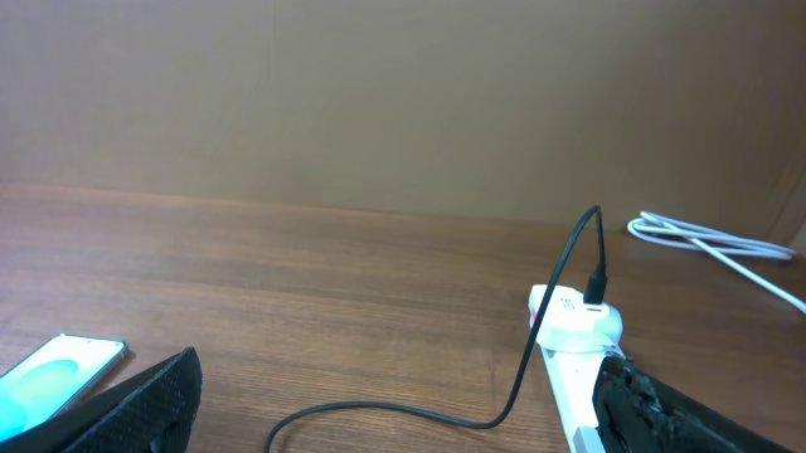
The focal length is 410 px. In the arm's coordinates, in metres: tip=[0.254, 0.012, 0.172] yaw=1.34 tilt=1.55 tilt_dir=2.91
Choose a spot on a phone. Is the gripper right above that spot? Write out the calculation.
Phone: at (45, 384)
Spot straight below the gripper: below the picture
Gap right in the picture ≈ -0.255 m
Gap up in the picture ≈ 0.148 m
Picture right, in the arm's axes = (cos(yaw), sin(yaw)) = (cos(1.34), sin(1.34)) = (0.229, 0.973)
Picture up, in the arm's axes = (-sin(yaw), cos(yaw)) = (-0.973, 0.229)
Move = gap right × picture right + gap up × picture up = -0.255 × (0.229, 0.973) + 0.148 × (-0.973, 0.229) = (-0.202, -0.214) m
Target = tip + move = (0.254, 0.012) + (-0.202, -0.214) = (0.052, -0.202) m
Distance to move = √((-0.202)² + (-0.214)²) = 0.294 m
Lined up (within 0.02 m)? 0.294 ≥ 0.02, so no
